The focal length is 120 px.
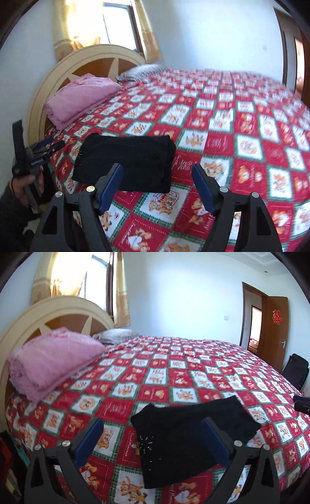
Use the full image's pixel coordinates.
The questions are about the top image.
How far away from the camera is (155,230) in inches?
6.46

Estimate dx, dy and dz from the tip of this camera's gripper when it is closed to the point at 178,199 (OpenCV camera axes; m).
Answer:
(0.042, 0.093, 0.075)

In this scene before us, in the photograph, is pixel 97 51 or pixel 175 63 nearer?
pixel 97 51

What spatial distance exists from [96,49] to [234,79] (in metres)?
1.366

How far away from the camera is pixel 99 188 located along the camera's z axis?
0.081m

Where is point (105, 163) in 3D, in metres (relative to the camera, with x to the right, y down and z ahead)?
(-0.135, 0.079, 0.286)

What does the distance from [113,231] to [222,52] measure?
246.2cm

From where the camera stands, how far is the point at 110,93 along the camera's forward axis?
31.89 inches

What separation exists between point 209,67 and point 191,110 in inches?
77.31

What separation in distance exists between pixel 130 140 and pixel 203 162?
194mm

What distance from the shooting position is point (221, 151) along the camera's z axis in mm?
271

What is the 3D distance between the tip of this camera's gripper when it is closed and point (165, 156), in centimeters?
12.5

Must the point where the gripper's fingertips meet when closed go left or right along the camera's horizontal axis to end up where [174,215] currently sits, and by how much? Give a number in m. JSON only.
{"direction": "right", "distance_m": 0.032}

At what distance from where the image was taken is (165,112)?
1.547ft

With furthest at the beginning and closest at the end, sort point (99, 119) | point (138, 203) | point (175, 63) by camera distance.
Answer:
point (175, 63) > point (99, 119) > point (138, 203)

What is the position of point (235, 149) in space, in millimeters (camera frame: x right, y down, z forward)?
(206, 43, 261)

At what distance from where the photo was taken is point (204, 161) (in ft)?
0.870

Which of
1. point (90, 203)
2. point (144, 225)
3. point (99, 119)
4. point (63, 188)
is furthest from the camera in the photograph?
point (99, 119)

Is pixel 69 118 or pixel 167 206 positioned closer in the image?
pixel 167 206

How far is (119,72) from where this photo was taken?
4.254ft

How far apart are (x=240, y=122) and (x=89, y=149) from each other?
505 millimetres

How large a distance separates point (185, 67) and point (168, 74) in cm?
124.4

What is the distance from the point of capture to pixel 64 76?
0.748 metres

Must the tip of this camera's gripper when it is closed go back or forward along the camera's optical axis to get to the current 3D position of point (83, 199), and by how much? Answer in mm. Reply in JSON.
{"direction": "back", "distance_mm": 65}

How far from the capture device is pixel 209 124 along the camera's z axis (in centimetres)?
37.1

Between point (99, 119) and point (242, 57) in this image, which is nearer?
point (99, 119)

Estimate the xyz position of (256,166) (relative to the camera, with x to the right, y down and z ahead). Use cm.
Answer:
(23.7, 7.8, 20.0)
